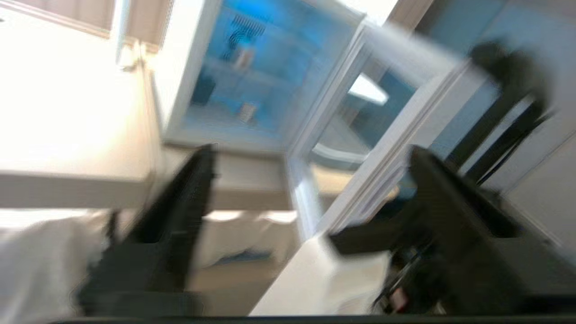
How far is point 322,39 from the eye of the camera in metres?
0.756

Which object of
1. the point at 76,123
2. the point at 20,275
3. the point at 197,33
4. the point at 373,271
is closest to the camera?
the point at 373,271

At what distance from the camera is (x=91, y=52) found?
0.923m

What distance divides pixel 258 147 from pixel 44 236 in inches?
22.92

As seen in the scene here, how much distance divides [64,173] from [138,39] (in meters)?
0.691

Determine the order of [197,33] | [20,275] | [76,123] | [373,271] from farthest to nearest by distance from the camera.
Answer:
[20,275]
[76,123]
[197,33]
[373,271]

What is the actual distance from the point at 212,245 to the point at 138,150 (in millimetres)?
474

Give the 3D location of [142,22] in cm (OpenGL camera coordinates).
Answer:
(-50.8, 49.8, -101.2)

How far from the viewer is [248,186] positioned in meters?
0.756

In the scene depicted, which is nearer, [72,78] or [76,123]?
[76,123]

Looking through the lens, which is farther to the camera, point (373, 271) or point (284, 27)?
point (284, 27)

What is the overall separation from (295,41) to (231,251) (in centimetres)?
74.6

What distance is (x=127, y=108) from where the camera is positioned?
0.774m

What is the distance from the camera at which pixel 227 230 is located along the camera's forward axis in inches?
39.57

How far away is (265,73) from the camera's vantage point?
91.9 cm

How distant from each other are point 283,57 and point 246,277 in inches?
32.02

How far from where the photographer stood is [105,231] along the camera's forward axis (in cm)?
84.0

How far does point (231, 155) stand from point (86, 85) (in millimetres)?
426

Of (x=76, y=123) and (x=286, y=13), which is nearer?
(x=76, y=123)

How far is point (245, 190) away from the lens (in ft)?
2.429

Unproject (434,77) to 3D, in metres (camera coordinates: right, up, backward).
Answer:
(0.199, 0.121, -0.401)

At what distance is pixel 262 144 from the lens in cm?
85.0

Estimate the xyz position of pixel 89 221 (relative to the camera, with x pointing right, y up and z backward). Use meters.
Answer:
(-0.542, -0.152, -0.793)
